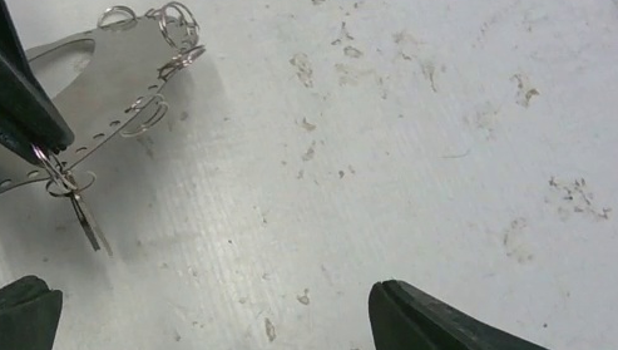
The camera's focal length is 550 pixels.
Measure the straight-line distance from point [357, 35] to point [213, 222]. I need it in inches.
That's roughly 5.6 inches.

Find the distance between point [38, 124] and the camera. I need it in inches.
Looks like 6.0 inches.

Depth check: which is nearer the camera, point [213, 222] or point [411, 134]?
Point [213, 222] is closest.

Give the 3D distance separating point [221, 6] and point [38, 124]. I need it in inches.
Roughly 7.5 inches.

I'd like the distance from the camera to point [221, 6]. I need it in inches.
It's roughly 12.7 inches from the lens.

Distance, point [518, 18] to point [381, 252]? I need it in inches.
Roughly 7.0 inches in a straight line.

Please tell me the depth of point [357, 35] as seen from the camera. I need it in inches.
That's 13.2 inches.

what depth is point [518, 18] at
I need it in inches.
The camera is 14.5 inches from point [518, 18].

